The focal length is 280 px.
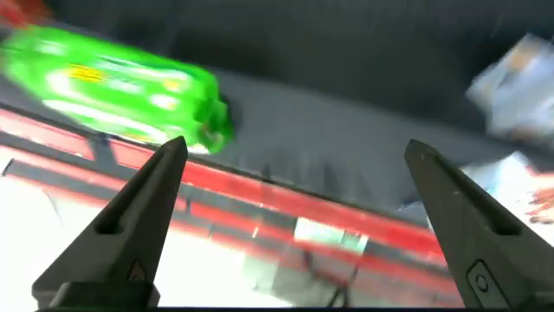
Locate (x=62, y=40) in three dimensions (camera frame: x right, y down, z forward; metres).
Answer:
(-0.213, -0.122, 0.283)

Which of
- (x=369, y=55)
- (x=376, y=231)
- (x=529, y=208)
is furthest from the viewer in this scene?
(x=369, y=55)

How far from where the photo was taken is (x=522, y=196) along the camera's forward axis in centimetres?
23.9

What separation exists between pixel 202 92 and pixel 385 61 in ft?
0.911

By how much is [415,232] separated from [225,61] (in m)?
0.332

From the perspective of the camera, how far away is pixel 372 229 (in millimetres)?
340

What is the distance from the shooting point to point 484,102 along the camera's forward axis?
39.1 cm

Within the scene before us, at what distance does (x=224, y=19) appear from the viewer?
429 millimetres

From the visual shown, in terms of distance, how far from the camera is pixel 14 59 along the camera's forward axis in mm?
268

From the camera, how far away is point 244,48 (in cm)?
41.1

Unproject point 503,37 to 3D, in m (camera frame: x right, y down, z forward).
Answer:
(0.320, -0.176, 0.401)

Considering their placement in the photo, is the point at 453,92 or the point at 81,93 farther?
the point at 453,92

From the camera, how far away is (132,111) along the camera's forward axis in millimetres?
264

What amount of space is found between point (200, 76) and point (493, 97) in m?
0.374

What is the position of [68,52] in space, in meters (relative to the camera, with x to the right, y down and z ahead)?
(-0.204, -0.108, 0.279)

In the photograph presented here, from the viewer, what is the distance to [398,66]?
15.98 inches

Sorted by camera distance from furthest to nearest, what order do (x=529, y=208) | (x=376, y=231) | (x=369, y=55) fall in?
(x=369, y=55) > (x=376, y=231) > (x=529, y=208)

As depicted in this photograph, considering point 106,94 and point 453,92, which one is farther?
point 453,92

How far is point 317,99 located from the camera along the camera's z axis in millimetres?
384

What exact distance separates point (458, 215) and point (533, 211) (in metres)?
0.211

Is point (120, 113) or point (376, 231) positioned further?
point (376, 231)

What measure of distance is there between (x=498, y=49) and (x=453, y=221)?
17.80 inches

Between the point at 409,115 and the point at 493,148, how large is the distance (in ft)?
0.367
